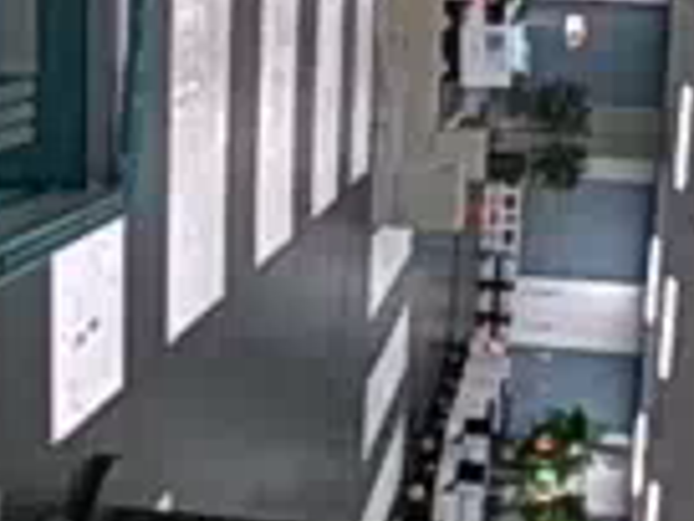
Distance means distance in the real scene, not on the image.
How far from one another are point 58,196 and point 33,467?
2.209 metres

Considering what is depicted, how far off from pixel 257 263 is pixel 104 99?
148.95 inches

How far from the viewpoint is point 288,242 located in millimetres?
4694

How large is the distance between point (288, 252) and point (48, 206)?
4.289m

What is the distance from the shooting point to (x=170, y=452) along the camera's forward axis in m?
3.426

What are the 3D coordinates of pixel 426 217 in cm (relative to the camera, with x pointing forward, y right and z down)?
(670.6, 48.8, -27.2)

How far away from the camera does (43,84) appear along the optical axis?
45.2 centimetres

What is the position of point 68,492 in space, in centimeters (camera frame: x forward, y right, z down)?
(272.7, -64.9, 54.1)

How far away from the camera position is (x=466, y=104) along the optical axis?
385.48 inches

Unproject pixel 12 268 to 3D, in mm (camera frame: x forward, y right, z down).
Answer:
(368, -107, 2)

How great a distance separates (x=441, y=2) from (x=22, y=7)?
771.7 cm

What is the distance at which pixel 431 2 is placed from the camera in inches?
295.87

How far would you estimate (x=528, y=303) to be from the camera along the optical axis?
46.451ft

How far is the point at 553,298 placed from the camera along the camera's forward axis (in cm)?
1403.1

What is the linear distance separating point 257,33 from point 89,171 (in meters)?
3.553

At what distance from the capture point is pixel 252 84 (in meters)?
3.884

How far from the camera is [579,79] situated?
13361 millimetres
